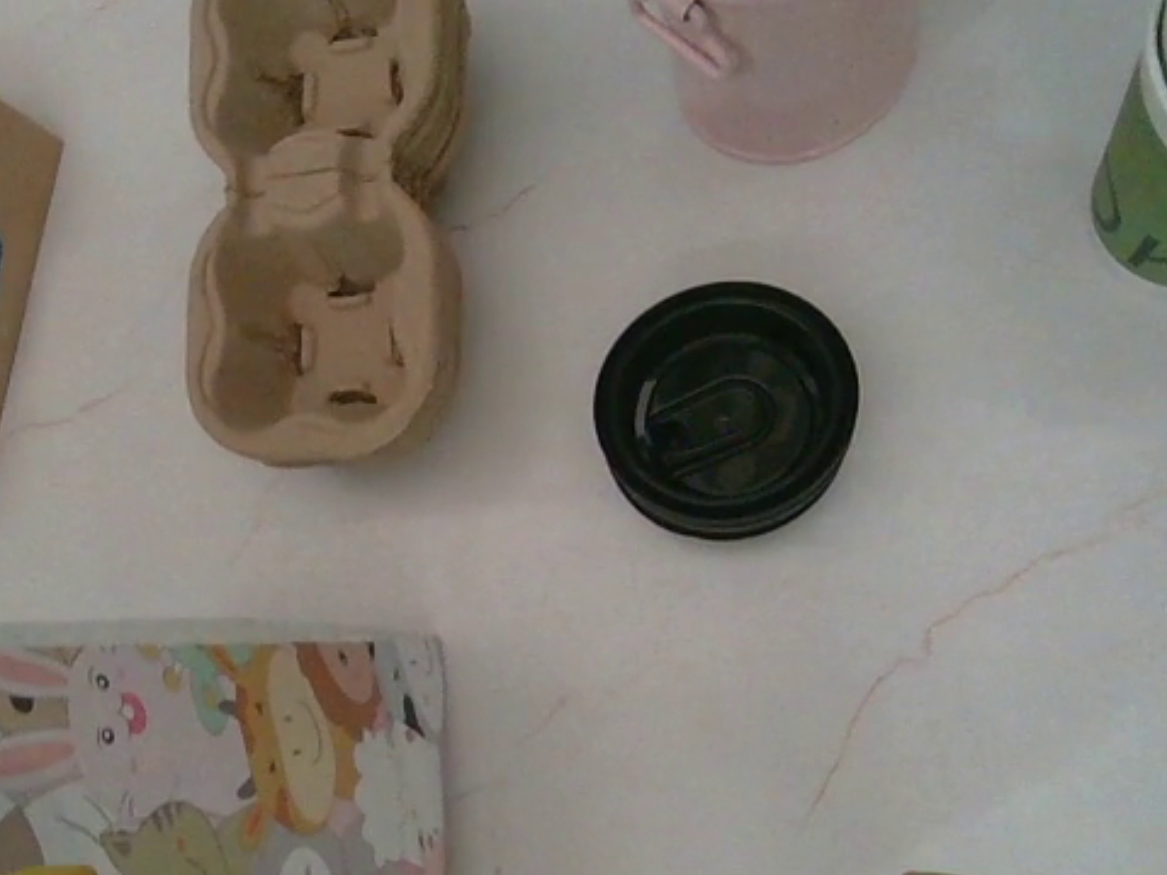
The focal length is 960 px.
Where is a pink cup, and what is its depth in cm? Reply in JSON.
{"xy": [788, 74], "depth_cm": 31.8}
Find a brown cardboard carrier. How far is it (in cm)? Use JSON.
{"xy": [329, 93], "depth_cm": 40.2}
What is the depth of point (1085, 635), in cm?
33.1
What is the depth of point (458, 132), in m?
0.38
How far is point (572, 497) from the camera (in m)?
0.40
